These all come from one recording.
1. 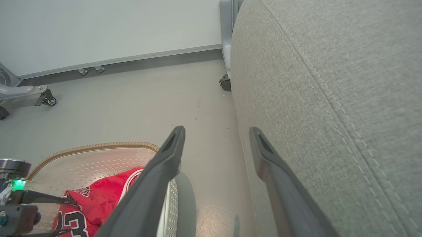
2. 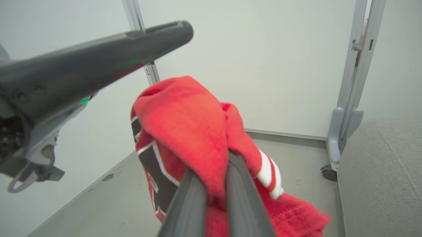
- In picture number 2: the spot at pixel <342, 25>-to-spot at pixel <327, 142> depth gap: 20.0 cm
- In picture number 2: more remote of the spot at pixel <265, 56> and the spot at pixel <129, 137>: the spot at pixel <129, 137>
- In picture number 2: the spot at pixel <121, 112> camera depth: 81.4 cm
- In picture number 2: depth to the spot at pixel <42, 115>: 7.3 cm
